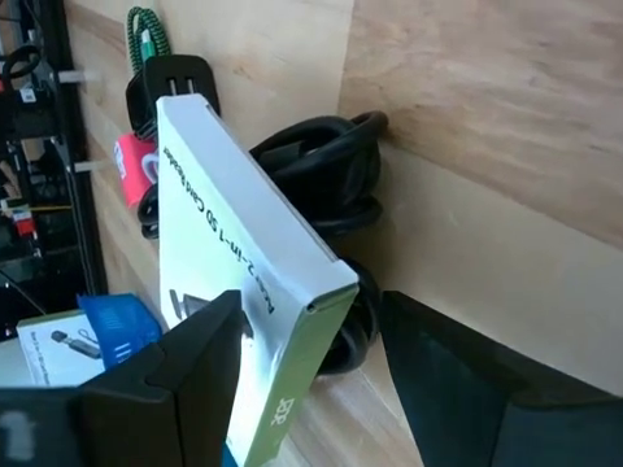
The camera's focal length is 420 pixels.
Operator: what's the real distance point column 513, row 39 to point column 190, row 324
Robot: 0.086 m.
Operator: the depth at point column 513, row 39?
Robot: 0.087 m.
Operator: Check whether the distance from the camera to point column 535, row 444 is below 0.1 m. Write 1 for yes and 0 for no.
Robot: 1
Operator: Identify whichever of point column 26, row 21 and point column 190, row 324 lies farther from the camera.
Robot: Point column 26, row 21.
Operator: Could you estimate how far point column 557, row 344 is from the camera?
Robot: 0.096 m.
